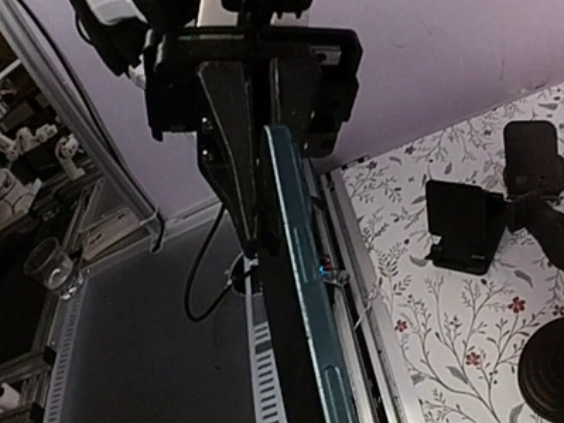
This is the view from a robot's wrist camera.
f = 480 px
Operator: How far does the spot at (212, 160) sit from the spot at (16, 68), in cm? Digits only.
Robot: 76.2
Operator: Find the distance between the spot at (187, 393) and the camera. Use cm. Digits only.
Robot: 56.3
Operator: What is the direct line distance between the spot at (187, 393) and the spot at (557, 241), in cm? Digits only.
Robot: 46.8
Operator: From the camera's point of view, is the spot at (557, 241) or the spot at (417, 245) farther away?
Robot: spot at (417, 245)
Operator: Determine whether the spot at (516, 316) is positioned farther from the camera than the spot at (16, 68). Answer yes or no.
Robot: no
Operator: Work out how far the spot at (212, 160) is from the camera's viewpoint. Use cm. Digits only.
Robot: 22.3
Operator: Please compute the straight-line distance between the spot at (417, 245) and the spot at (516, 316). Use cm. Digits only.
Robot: 16.4
